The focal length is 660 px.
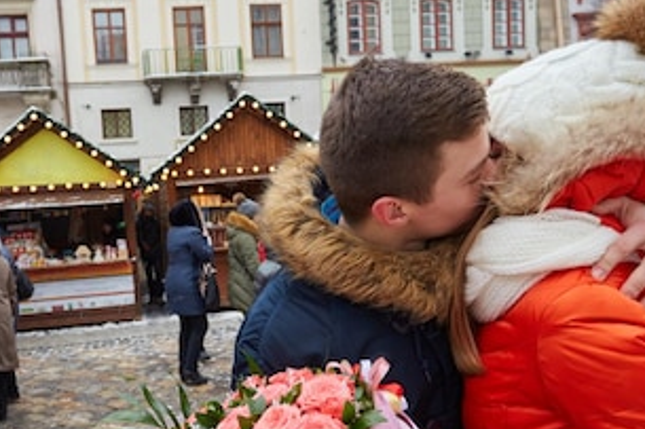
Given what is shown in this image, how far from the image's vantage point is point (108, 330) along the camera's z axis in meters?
9.90

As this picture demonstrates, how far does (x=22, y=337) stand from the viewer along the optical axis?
31.0 ft

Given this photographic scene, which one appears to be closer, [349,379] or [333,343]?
[349,379]

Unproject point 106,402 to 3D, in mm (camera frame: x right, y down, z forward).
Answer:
(-2142, 1873, 6178)

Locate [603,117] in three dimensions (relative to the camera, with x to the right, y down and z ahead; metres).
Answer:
(0.44, -0.15, 1.17)

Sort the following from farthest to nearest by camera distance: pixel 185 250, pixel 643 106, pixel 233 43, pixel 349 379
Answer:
pixel 233 43, pixel 185 250, pixel 643 106, pixel 349 379

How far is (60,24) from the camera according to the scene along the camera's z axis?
2031cm

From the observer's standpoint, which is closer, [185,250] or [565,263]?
[565,263]

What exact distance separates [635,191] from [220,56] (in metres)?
21.3

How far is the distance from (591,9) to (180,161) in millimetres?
10298

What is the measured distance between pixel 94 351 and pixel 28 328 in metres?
2.35

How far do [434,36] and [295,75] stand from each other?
16.5ft

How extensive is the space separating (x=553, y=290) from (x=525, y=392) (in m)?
0.18

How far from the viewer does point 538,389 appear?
3.84ft

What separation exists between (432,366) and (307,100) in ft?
72.4

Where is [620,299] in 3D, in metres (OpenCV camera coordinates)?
(0.45, 0.13, 1.11)

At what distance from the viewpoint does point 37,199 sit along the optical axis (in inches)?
388

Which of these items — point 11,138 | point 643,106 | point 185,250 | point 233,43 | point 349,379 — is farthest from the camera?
point 233,43

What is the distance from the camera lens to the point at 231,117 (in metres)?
11.4

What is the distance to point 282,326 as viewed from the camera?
1210 millimetres

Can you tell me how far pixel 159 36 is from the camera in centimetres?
2120

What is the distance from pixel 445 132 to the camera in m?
1.17

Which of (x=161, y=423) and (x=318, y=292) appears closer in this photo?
(x=161, y=423)
